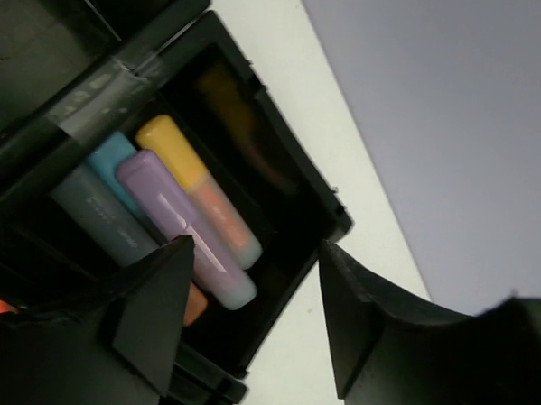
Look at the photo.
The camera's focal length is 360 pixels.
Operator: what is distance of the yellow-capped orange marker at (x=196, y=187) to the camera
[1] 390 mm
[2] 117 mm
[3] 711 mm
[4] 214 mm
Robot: 4
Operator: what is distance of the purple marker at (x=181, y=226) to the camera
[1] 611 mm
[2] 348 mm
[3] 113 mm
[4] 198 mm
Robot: 4
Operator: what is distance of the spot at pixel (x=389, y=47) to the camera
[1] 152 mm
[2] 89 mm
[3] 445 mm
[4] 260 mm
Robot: 4
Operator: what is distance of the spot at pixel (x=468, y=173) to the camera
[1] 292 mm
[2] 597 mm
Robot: 1
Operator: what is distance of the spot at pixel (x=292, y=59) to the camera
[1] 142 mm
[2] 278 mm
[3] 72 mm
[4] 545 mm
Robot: 2
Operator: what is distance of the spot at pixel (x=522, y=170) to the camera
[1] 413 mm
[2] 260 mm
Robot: 2
